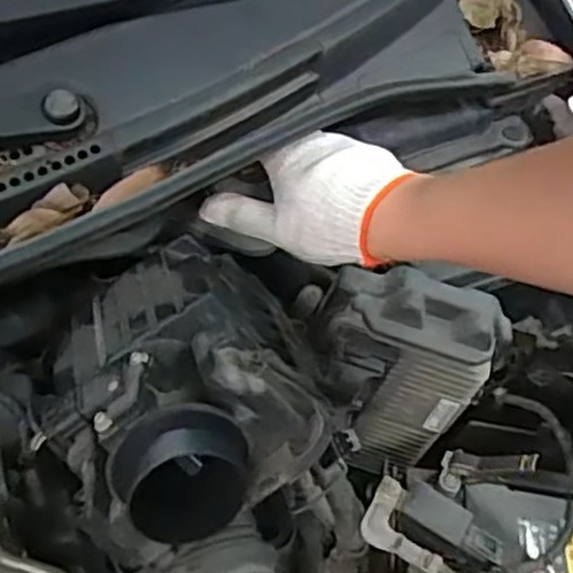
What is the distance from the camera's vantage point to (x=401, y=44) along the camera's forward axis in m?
0.591

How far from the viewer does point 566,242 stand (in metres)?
0.371

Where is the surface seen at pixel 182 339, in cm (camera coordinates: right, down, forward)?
(-6.5, 3.2, 47.5)

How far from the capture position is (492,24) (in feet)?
2.124

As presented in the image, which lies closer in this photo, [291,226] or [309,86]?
[291,226]

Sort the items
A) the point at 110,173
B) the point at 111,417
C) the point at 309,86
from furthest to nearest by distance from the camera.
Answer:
the point at 309,86 > the point at 110,173 > the point at 111,417

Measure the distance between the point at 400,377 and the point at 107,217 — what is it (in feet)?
0.913

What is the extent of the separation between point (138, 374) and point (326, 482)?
199mm

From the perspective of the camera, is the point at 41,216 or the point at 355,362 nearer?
the point at 41,216

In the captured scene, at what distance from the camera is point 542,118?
2.327 feet

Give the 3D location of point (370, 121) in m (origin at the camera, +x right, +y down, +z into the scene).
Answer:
(0.068, -0.135, 0.616)

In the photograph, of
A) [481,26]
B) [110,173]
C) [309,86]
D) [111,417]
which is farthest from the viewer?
[481,26]

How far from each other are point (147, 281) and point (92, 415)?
0.122 meters

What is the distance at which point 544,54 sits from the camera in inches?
25.79

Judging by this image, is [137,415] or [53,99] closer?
[137,415]

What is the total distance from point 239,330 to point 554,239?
19.3 cm

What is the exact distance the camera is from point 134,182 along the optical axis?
45.7cm

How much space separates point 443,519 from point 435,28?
1.232ft

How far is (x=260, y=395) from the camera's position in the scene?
424 millimetres

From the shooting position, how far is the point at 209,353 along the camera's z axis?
0.444 m

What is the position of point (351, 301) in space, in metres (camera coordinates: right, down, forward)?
(0.049, 0.011, 0.572)

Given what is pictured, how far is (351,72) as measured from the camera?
0.572 metres

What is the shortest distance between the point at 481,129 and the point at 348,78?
0.462 feet
